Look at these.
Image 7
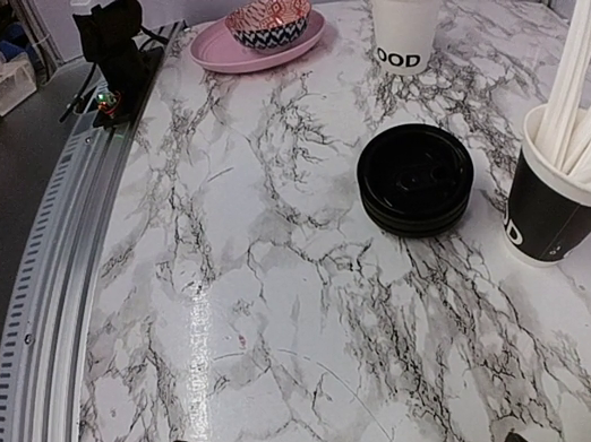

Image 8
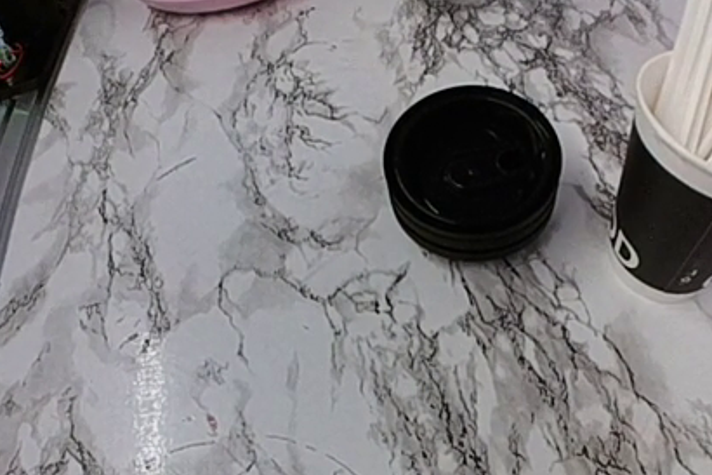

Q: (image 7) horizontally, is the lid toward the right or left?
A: right
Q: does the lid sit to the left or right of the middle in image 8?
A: right
